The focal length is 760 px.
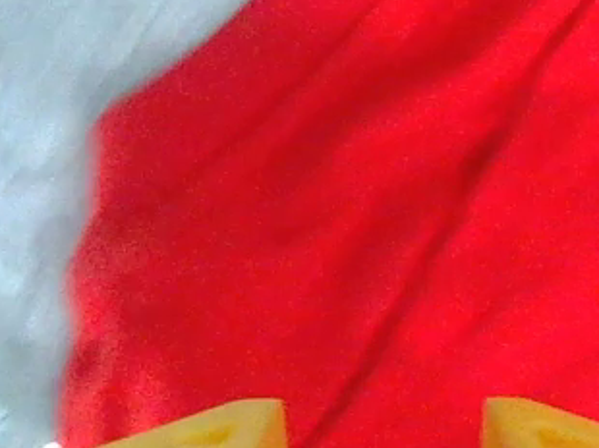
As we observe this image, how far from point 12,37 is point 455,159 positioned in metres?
0.089

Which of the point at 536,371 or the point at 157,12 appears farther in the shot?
the point at 536,371

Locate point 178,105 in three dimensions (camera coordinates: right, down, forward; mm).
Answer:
(-23, -23, 148)

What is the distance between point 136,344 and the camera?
153mm

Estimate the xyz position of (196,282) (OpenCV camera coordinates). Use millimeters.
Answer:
(-20, 11, 152)

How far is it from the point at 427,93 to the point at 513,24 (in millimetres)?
24

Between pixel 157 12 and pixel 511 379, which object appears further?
pixel 511 379

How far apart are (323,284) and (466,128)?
44 mm

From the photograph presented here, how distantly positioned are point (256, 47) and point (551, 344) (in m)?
0.092

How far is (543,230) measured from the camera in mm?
163

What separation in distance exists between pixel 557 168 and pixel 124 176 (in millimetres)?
90

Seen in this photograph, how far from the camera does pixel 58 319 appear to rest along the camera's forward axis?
152mm

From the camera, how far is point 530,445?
7.6 centimetres

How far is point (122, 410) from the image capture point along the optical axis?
15.4cm

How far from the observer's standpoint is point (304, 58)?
150 mm

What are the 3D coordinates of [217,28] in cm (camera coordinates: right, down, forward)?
(-1.6, -3.9, 14.8)

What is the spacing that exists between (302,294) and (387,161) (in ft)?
0.105

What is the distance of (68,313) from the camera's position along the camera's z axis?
153mm

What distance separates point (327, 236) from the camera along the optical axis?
15.5 cm

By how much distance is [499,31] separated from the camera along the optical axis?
15.2 cm

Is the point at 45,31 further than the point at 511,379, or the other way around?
the point at 511,379
